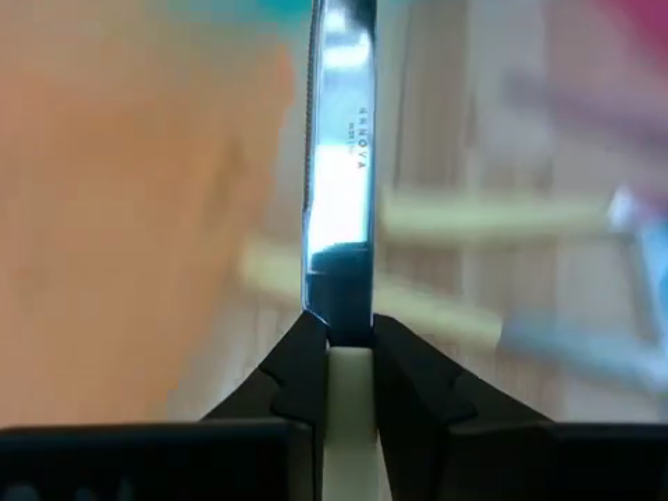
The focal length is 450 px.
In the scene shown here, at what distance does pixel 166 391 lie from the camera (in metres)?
0.17

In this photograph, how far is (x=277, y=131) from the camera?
22.2 centimetres

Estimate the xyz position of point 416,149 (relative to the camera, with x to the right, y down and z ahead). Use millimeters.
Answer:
(41, -50, 228)

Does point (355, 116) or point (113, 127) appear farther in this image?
point (113, 127)

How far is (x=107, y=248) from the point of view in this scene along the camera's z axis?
0.19 metres

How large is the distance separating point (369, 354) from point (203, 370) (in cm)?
10.7

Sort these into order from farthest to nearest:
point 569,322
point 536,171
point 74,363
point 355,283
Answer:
point 536,171, point 569,322, point 74,363, point 355,283

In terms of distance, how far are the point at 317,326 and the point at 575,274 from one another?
0.17m

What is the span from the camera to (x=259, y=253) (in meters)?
0.20

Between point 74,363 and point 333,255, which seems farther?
point 74,363

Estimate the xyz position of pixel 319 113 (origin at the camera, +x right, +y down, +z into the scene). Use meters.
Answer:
(-0.003, -0.031, 0.102)

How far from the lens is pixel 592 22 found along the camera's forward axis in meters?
0.28

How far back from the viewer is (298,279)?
0.20m

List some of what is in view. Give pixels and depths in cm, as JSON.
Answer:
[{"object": "knife", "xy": [341, 153], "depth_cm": 10.1}, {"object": "blade", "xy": [340, 319], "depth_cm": 9.5}]

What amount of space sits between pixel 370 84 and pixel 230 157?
124 millimetres

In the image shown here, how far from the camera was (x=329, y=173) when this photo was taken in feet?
0.33

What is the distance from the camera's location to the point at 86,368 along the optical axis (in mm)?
170

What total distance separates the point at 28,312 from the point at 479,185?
20.9 cm
